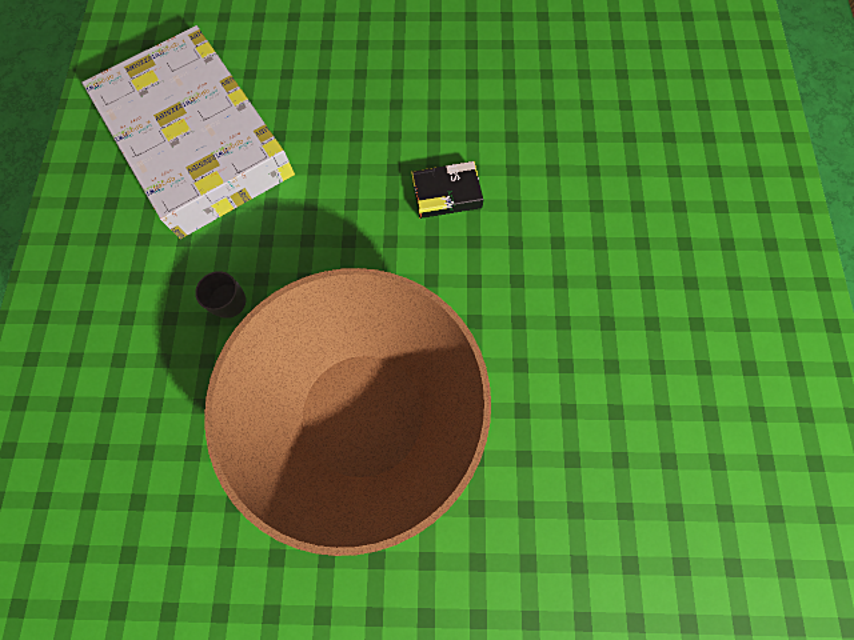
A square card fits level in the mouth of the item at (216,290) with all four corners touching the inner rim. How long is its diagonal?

3.2 centimetres

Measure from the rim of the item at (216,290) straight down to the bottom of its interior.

2.3 centimetres

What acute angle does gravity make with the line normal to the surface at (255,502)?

67°

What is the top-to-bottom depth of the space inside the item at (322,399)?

7.3 centimetres

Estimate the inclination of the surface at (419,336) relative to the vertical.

32°

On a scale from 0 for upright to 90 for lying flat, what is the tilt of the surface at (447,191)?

90°

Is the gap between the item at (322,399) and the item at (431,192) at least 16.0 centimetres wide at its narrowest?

no

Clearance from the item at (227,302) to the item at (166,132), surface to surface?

6.3 centimetres

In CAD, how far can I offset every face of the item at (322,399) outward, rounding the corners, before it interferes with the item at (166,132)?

14.1 centimetres

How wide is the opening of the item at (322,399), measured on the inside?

18.3 centimetres

